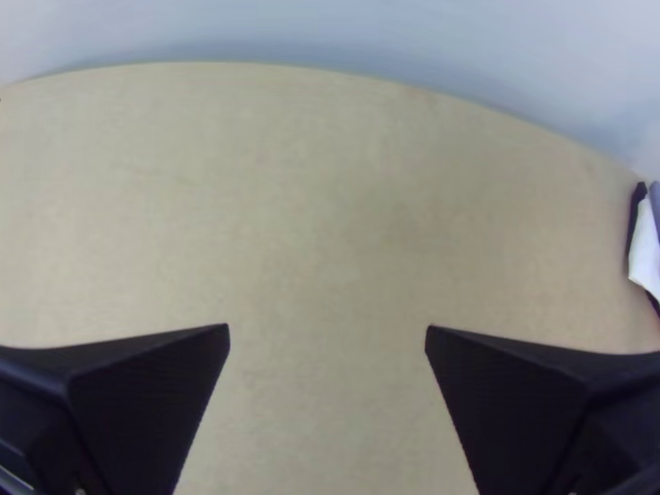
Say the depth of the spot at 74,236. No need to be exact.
24 cm.

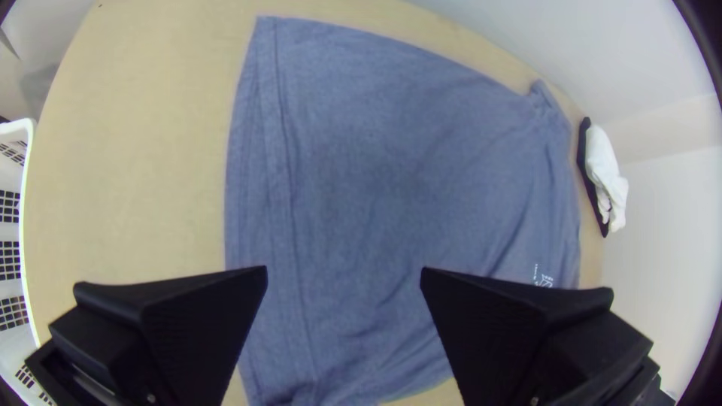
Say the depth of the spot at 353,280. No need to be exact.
24 cm.

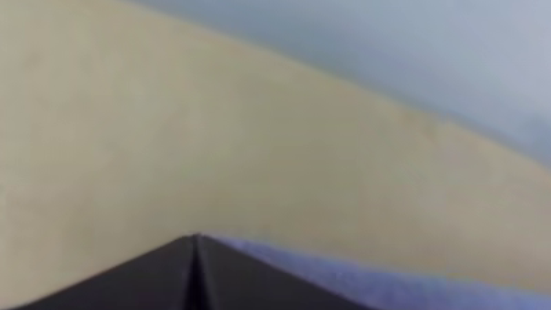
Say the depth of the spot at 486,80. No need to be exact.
41 cm.

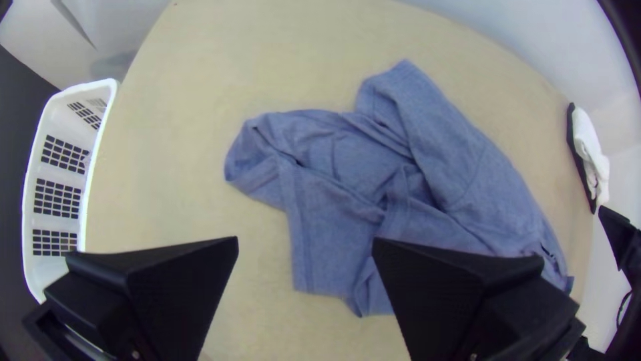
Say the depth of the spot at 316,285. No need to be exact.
23 cm.

